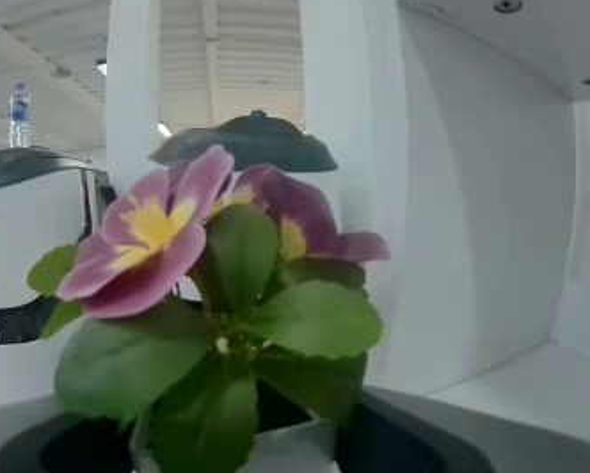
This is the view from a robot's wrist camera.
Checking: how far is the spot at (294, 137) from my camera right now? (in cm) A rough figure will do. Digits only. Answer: 62
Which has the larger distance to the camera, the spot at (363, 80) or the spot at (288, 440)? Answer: spot at (363, 80)
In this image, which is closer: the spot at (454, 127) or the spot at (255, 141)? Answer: spot at (454, 127)
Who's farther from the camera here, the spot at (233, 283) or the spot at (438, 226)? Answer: spot at (438, 226)
